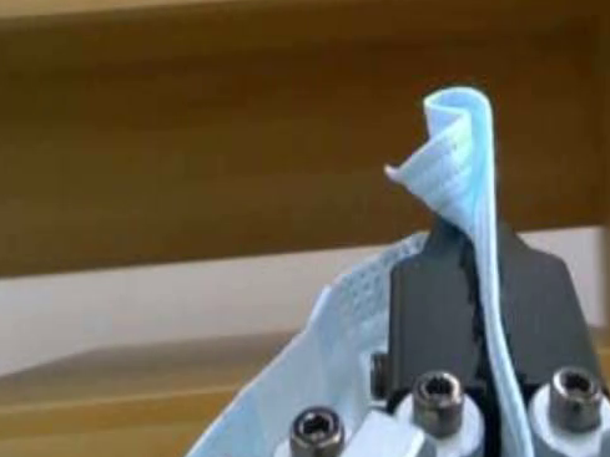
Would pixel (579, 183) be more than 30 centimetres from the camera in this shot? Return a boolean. True
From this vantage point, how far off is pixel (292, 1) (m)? 0.405 metres
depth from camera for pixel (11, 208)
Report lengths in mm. 776 millimetres
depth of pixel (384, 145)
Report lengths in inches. 27.9 inches
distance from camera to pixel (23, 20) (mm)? 422 millimetres
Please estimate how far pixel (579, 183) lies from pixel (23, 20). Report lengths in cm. 54.7 centimetres
